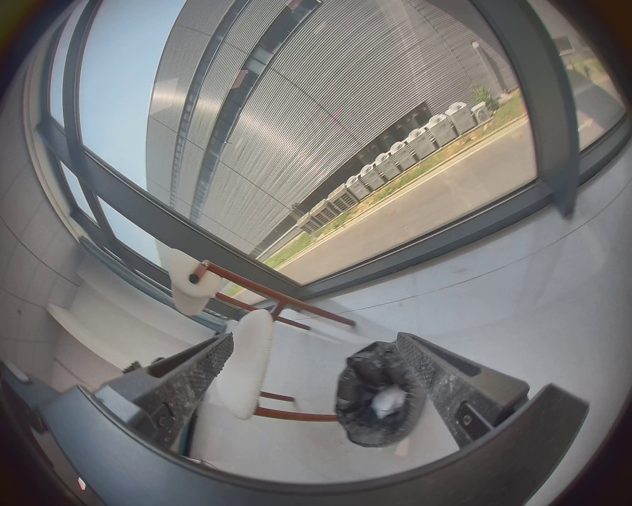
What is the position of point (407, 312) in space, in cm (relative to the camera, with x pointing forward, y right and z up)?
(60.3, 36.1, -23.0)

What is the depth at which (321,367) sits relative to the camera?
0.773 m

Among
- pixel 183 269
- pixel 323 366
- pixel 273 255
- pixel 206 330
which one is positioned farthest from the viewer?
pixel 206 330

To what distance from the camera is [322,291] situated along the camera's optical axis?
1034 millimetres

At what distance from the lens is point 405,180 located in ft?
1.640

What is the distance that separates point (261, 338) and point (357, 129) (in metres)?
0.677

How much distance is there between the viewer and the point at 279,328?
1.264 metres

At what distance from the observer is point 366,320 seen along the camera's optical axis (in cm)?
73.2

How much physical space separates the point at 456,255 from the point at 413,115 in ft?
1.673

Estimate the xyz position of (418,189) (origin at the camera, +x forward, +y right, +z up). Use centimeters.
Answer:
(51.1, 35.2, 21.9)

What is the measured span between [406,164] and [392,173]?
52mm

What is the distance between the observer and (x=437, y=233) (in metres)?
0.603

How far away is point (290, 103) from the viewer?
377 millimetres

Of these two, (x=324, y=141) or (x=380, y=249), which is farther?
(x=380, y=249)

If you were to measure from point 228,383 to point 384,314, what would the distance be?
66.3 centimetres

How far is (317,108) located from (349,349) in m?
0.908

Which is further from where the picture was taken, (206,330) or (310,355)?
(206,330)

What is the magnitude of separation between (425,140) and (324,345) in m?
0.968

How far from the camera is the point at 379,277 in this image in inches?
31.45

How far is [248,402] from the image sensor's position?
1.163ft

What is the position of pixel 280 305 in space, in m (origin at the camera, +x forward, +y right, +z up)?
(0.607, -0.128, -0.188)

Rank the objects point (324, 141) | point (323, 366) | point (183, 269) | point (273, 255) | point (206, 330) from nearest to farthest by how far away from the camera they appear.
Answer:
1. point (183, 269)
2. point (324, 141)
3. point (323, 366)
4. point (273, 255)
5. point (206, 330)

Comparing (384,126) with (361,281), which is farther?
(361,281)
